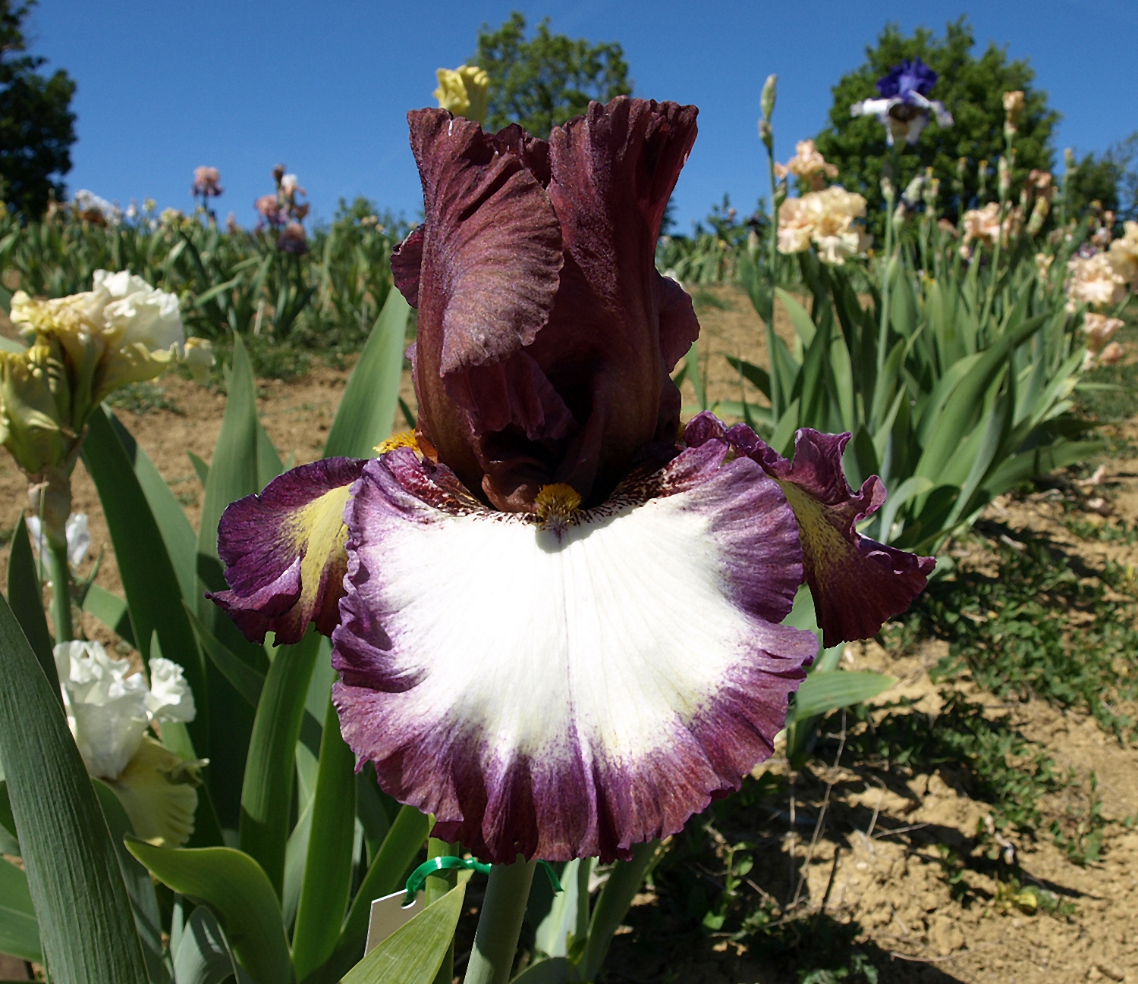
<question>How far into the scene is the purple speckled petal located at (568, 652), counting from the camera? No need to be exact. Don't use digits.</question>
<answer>twenty-two centimetres</answer>
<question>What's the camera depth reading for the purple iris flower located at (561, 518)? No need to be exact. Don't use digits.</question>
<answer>twenty-three centimetres</answer>
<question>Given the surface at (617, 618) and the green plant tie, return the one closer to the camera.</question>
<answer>the surface at (617, 618)</answer>
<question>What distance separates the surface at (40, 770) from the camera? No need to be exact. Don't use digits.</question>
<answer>twenty-three centimetres</answer>
